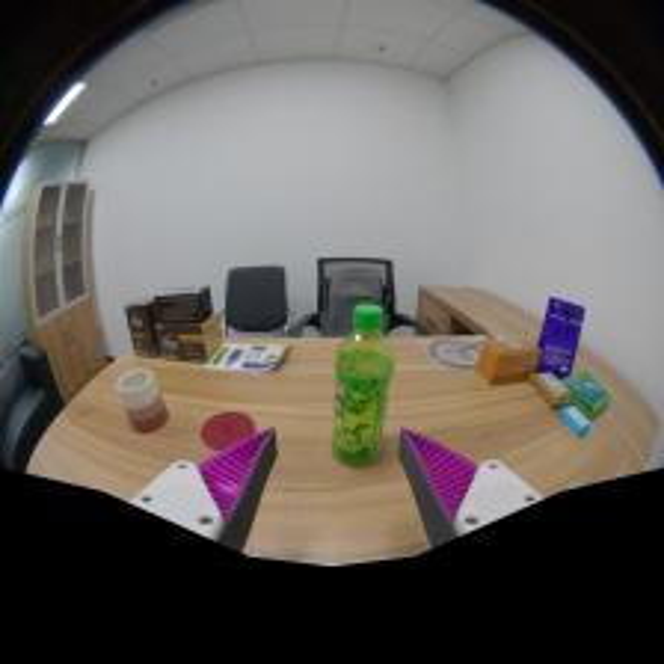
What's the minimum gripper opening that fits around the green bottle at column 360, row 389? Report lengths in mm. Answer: roughly 52mm
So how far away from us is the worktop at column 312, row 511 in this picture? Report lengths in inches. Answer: roughly 9in
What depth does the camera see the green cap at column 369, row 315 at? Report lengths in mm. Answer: roughly 242mm
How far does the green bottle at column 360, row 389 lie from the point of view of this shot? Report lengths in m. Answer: roughly 0.25m
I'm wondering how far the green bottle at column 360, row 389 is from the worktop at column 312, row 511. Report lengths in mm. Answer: roughly 150mm
